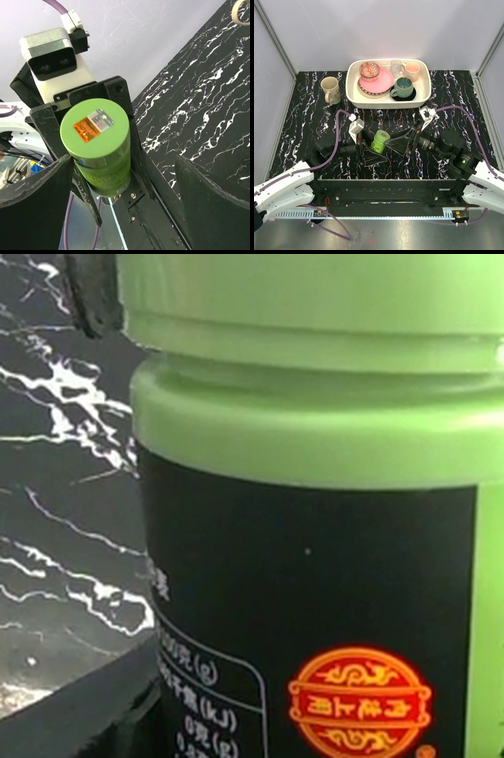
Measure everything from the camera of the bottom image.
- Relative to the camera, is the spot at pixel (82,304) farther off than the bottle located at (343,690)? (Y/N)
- Y
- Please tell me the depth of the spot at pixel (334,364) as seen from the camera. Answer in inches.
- 2.6 in
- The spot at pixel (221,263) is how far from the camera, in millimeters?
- 66 mm
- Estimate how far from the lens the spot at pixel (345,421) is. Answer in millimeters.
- 66 mm
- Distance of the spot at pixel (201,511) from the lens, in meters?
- 0.075 m
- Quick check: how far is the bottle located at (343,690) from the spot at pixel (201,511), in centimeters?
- 2.0 cm
